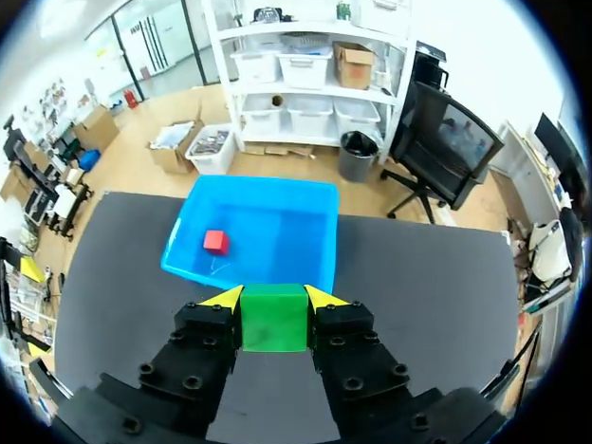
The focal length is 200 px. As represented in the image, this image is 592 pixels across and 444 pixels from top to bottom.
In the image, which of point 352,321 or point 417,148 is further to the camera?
point 417,148

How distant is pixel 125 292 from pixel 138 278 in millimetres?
46

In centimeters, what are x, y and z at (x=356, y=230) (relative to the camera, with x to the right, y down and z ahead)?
(10.0, 1.4, 32.5)

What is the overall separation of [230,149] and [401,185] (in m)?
1.28

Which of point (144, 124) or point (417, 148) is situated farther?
point (144, 124)

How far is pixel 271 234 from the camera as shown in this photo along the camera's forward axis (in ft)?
1.05

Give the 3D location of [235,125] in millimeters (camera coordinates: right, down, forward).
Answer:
(-428, -698, 1288)

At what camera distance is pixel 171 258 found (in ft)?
0.79

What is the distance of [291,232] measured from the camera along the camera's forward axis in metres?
0.32

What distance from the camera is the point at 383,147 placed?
1254 mm

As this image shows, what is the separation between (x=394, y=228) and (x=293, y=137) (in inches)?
46.90

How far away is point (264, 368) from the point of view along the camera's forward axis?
21.8cm

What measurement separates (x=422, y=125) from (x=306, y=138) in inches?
31.90

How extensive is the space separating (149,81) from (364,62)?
3.59m

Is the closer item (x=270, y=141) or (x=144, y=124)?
(x=270, y=141)

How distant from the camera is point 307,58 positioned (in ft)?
2.55

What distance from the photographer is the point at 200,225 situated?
31.5cm

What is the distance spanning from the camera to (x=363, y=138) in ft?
3.88

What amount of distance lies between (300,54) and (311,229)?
983 millimetres

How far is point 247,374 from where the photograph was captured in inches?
8.35

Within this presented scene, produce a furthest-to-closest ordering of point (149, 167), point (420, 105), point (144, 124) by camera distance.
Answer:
point (144, 124) → point (149, 167) → point (420, 105)

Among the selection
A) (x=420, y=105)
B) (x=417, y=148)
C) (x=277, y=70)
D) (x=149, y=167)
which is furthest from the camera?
(x=149, y=167)

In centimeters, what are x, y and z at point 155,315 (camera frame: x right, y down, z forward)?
(-22.8, 15.8, 24.4)
